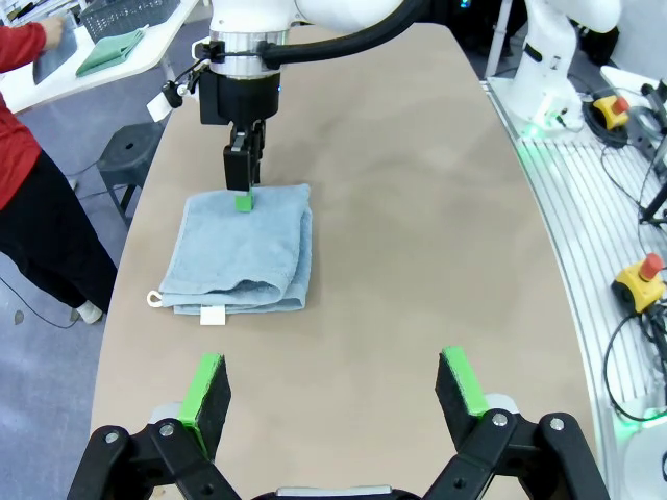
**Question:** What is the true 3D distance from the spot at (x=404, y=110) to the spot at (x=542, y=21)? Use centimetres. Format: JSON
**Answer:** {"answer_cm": 38.8}

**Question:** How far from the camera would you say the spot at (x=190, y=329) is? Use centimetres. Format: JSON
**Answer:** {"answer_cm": 42.1}

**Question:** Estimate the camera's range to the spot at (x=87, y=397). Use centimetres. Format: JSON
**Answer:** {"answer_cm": 121.7}

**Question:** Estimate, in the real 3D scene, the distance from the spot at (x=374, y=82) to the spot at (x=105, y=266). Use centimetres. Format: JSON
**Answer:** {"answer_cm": 93.9}

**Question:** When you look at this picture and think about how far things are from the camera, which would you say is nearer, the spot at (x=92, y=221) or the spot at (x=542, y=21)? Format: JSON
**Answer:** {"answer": "spot at (x=542, y=21)"}

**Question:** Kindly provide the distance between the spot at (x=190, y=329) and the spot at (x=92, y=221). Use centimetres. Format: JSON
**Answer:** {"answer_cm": 167.4}

